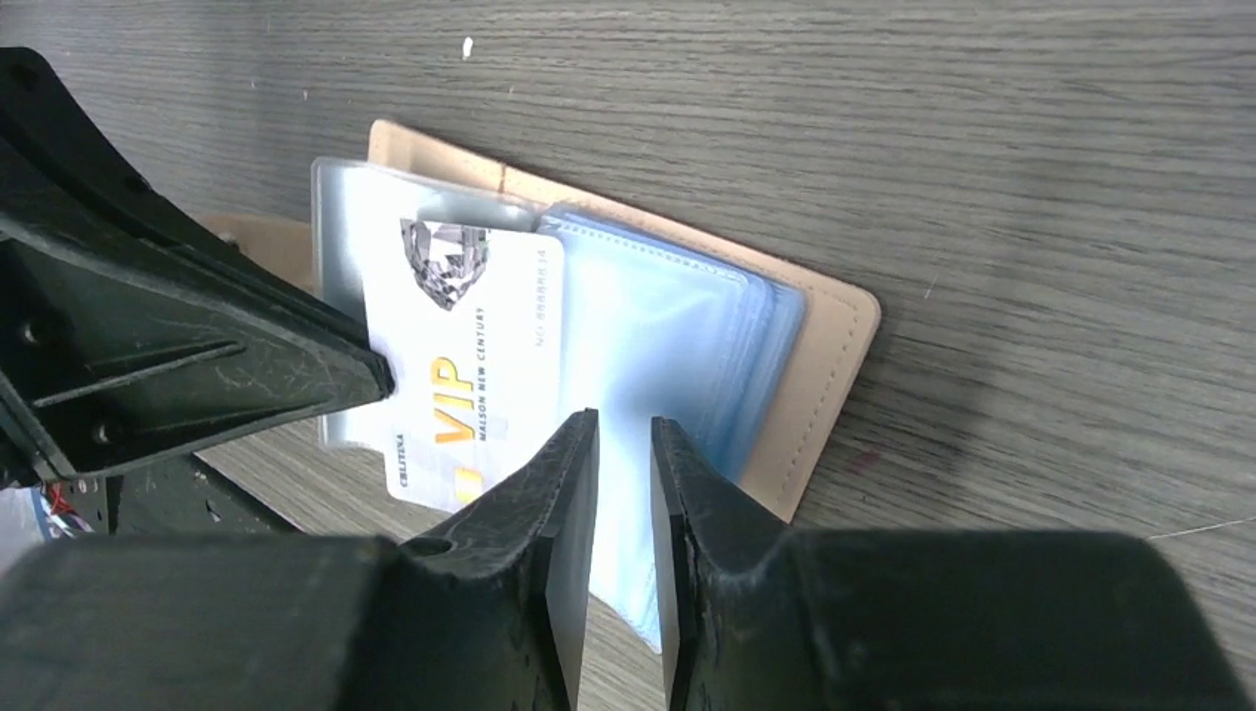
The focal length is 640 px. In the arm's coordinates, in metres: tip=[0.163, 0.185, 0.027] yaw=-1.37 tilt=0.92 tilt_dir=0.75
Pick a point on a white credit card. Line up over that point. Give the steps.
White credit card: pixel (468, 348)
Going straight down, the gripper lands at: (631, 425)
Gap right in the image ≈ -0.043 m
Gap up in the image ≈ 0.017 m
Image right, in the arm's axes = (cos(yaw), sin(yaw)) = (cos(-1.37), sin(-1.37)) = (0.199, -0.980)
Image up, in the arm's axes = (-sin(yaw), cos(yaw)) = (0.980, 0.199)
Move = gap right · image right + gap up · image up = -0.043 · (0.199, -0.980) + 0.017 · (0.980, 0.199) = (0.008, 0.046) m
Target = tip + move = (0.163, 0.185) + (0.008, 0.046) = (0.171, 0.231) m
Length of the move = √(0.008² + 0.046²) = 0.047 m
Lined up already (within 0.02 m)? 0.047 ≥ 0.02, so no
